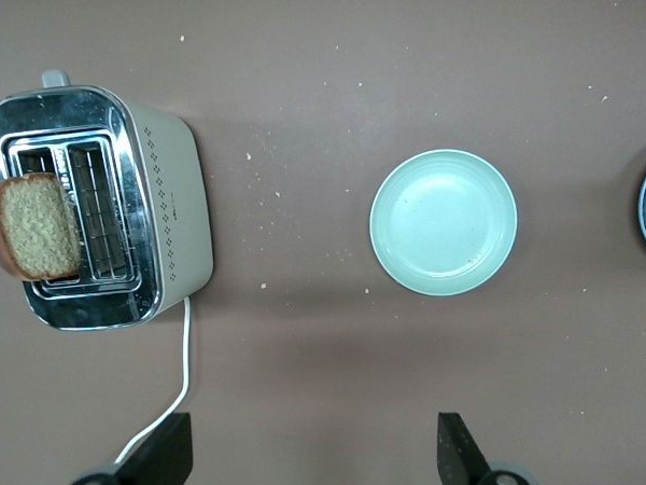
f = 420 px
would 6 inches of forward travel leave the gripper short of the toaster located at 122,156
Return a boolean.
True

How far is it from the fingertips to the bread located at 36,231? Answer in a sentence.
The separation between the fingertips and the bread located at 36,231 measures 15.3 inches.

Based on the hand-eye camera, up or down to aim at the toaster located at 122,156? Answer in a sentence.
As shown by the wrist cam, the gripper reaches the toaster located at 122,156 in aim by moving up.

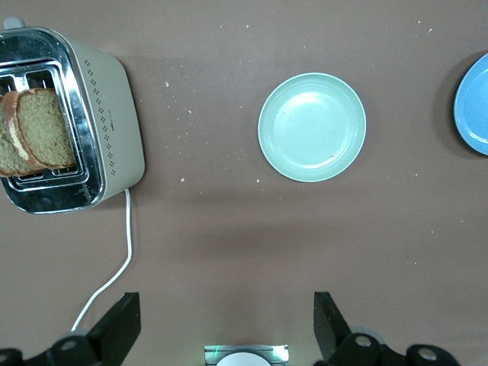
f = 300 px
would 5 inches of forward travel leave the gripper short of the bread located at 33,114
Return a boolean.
True

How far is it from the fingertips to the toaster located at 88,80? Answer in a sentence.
The separation between the fingertips and the toaster located at 88,80 measures 15.1 inches.

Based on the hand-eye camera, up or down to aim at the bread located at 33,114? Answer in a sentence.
As shown by the wrist cam, the gripper reaches the bread located at 33,114 in aim by moving up.

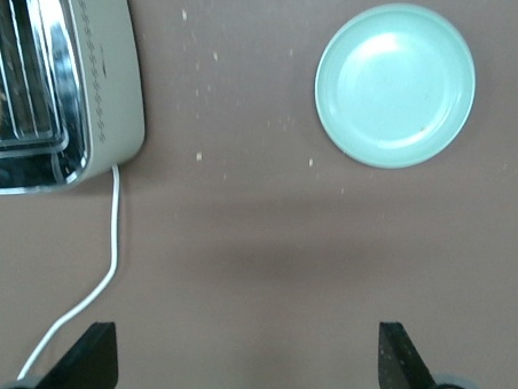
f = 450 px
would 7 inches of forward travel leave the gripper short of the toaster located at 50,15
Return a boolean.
True

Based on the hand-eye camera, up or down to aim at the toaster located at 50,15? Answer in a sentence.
As shown by the wrist cam, the gripper reaches the toaster located at 50,15 in aim by moving up.

